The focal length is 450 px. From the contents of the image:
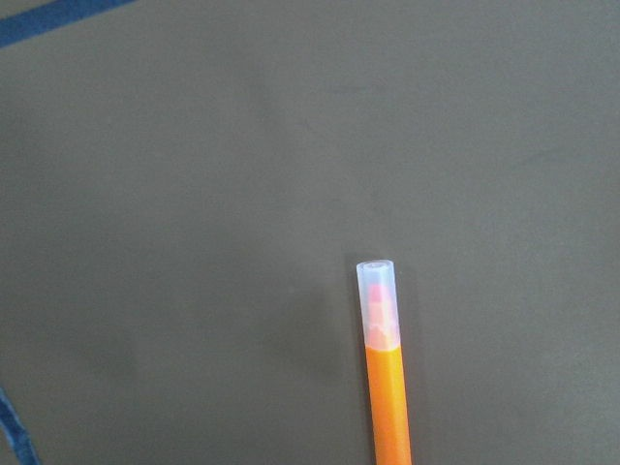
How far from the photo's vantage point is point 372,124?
18.5 cm

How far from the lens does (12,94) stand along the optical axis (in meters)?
0.181

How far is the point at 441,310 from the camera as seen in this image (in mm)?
199

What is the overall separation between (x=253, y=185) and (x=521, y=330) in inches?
5.31

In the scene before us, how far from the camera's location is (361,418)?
208 mm

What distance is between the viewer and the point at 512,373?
0.205 m

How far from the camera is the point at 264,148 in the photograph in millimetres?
186

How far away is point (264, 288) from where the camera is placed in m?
0.197

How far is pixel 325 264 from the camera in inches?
7.68

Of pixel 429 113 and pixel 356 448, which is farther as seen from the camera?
pixel 356 448

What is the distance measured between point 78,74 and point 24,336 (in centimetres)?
11.6

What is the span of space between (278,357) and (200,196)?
79 millimetres

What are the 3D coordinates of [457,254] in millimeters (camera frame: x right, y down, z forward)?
(64, 8, 195)

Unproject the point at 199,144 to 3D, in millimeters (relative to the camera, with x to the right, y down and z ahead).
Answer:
(-46, -37, 186)

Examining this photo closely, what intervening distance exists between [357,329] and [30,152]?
0.516 feet

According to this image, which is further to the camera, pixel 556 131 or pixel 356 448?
pixel 356 448

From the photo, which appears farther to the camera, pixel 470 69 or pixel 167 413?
pixel 167 413

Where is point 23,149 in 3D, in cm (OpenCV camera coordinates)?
(-11.8, -3.5, 18.5)

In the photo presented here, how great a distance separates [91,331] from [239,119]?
114mm

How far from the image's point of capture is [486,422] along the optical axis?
209 millimetres

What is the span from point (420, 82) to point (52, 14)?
0.149 metres
